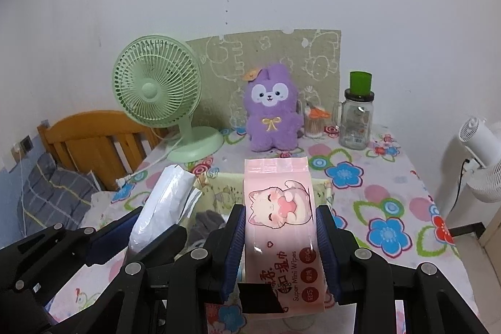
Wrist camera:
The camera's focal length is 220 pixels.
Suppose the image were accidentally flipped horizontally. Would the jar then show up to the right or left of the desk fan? Left
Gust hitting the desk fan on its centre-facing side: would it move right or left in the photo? Left
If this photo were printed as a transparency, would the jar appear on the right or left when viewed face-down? Left
